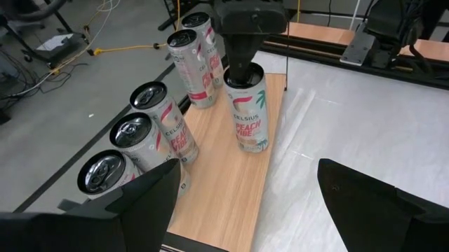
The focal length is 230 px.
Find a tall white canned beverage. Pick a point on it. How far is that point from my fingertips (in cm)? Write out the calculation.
Where the fingertips would meet: pixel (247, 167), depth ≈ 11.0 cm
Tall white canned beverage: pixel (247, 111), depth ≈ 31.8 cm
Forward = object depth - fingertip depth = 31.8 - 11.0 = 20.8 cm
Right of the fingertips ≈ 1.9 cm
Down from the fingertips ≈ -4.2 cm
Total distance = √(forward² + right² + down²) = √(20.8² + 1.9² + (-4.2)²) = 21.3 cm
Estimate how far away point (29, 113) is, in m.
2.119
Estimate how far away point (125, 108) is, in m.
1.902
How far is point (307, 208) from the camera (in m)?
0.371
